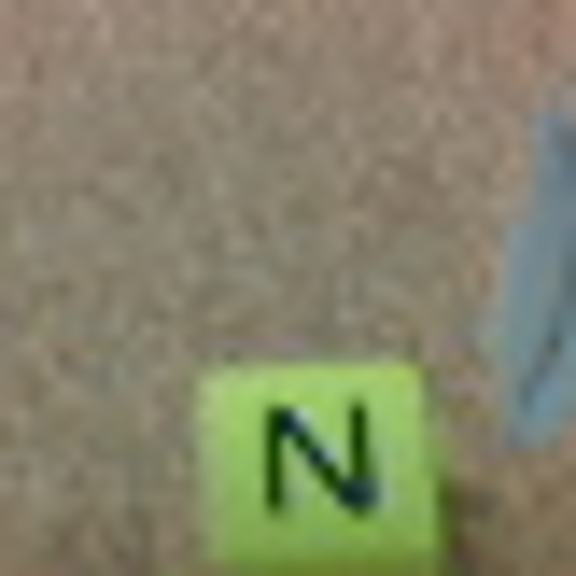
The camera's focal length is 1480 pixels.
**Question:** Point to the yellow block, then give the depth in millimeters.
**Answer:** column 316, row 512, 200 millimetres

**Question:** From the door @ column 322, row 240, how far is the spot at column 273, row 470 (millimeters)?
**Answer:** door not found

